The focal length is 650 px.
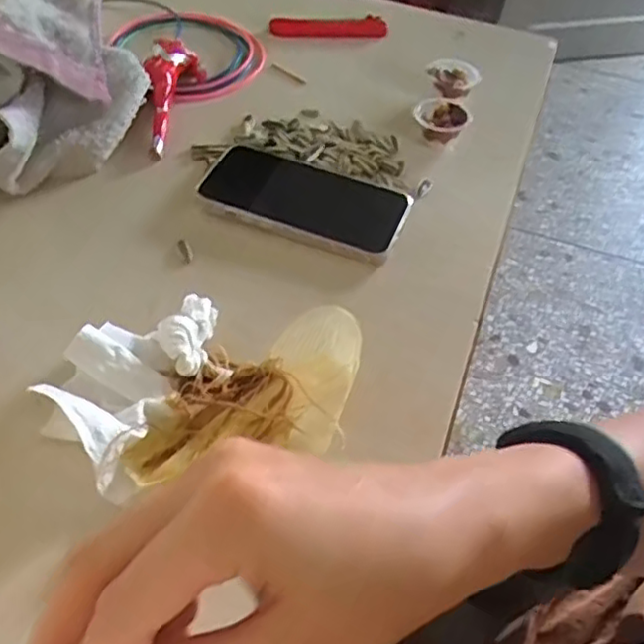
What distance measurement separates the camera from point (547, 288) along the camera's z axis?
1378 millimetres

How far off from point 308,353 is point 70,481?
0.467 ft

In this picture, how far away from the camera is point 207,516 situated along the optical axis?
0.174 m

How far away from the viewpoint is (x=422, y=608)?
191mm

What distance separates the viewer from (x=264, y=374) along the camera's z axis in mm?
360

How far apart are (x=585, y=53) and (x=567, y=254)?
0.976 metres

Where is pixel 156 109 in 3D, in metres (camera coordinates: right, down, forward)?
(-0.129, -0.165, 0.509)

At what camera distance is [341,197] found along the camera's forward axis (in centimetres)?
49.0

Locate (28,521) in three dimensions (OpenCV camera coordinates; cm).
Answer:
(-14.5, 9.8, 32.2)

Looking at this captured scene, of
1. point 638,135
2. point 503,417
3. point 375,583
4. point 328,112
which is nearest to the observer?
point 375,583

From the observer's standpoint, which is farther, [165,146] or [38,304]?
[165,146]

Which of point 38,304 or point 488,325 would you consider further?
point 488,325

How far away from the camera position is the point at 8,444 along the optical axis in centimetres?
34.6

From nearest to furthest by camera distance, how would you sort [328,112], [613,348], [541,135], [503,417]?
[328,112] < [503,417] < [613,348] < [541,135]

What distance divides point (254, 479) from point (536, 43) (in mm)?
590

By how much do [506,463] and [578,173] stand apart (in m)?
1.501

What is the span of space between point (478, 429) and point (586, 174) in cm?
80.2

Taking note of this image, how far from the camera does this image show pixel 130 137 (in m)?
0.495

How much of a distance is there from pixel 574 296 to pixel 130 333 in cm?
117.5

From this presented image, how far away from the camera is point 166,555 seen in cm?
17.6

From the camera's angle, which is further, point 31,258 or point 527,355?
point 527,355

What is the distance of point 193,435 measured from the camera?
1.109 feet

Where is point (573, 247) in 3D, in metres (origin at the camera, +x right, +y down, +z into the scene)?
(0.561, -0.167, 1.461)
